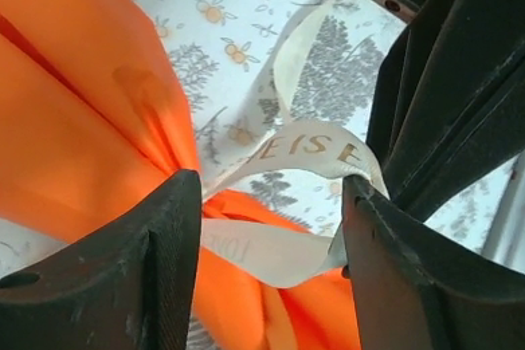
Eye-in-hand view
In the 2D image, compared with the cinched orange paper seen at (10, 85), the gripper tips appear lower.
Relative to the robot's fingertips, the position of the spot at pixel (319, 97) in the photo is higher.
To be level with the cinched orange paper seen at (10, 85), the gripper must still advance 0.081 m.
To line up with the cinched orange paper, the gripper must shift left.
